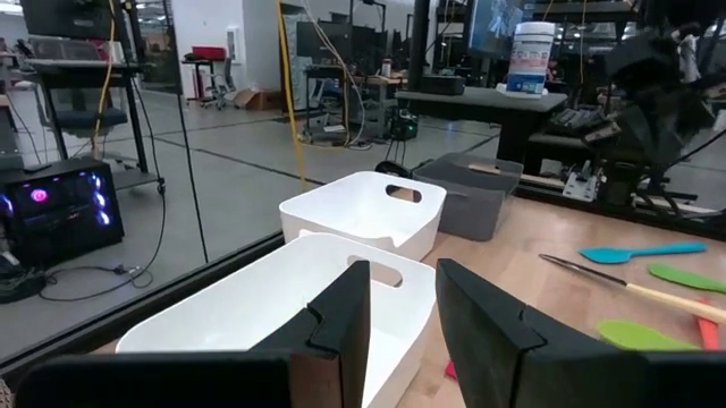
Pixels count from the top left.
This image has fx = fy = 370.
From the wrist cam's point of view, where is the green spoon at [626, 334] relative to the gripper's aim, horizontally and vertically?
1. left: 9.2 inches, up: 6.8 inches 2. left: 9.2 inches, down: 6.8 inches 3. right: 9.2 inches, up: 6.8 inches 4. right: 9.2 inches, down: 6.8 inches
4
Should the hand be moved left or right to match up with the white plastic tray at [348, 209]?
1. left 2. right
1
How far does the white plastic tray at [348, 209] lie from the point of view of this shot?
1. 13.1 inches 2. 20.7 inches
2
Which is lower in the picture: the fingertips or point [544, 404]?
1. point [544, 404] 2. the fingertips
1
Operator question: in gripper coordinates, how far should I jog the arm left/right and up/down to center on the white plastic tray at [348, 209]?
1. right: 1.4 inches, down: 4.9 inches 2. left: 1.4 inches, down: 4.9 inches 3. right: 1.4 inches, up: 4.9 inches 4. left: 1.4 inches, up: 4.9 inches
2
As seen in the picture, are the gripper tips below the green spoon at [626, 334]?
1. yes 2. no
2
